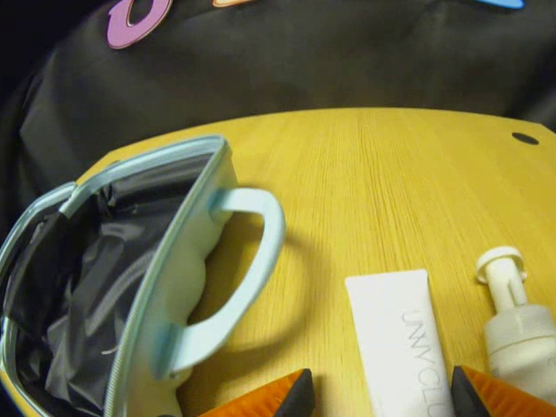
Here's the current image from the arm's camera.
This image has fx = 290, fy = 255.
Prompt: Depth check: which is nearer the camera, the spot at (420, 337) or the spot at (182, 282)?
Response: The spot at (420, 337)

Prompt: The spot at (341, 317) is less than 8.7 cm from camera, true? Write 1 for yes and 0 for no.
Response: 0

Prompt: the depth at the spot at (211, 89)?
Response: 58.1 cm

Prompt: How far does the camera sit from the spot at (542, 96)?
Response: 40.4 cm

Prompt: how far between the spot at (420, 337) and the spot at (182, 282)
Response: 14.0 cm

Prompt: Camera distance of the spot at (404, 277)?
Response: 14.9 cm

